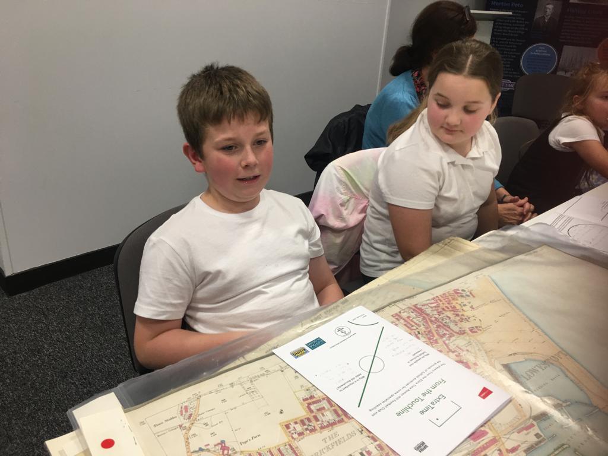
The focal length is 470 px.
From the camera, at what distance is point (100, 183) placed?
2.04m

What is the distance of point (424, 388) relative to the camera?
0.62 metres

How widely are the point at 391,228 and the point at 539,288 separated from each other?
431 mm

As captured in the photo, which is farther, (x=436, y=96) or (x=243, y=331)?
(x=436, y=96)

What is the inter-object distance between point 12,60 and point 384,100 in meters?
1.34

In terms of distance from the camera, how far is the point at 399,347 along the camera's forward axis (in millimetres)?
686

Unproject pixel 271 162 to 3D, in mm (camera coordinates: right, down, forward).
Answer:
(-63, -127, 916)

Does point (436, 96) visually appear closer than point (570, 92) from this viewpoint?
Yes

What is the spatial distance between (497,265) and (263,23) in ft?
5.99

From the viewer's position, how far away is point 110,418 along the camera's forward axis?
0.54 m

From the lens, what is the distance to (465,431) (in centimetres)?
56

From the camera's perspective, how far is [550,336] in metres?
0.72

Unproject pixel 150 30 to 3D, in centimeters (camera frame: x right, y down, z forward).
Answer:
(-64, -82, 195)

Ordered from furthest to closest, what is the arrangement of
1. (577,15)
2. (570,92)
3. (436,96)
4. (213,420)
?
(570,92)
(436,96)
(213,420)
(577,15)

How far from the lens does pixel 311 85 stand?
104 inches

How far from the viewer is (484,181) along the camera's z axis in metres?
1.22

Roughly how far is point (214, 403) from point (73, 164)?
1.66m

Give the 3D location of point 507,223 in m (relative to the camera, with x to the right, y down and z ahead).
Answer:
(0.64, -0.01, 1.48)

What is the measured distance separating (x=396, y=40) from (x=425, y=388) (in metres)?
2.70

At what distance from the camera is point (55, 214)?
197 cm

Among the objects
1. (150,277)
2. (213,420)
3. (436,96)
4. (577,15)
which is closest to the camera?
(577,15)

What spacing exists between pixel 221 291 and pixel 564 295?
0.61m

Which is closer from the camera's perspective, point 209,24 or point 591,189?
point 591,189
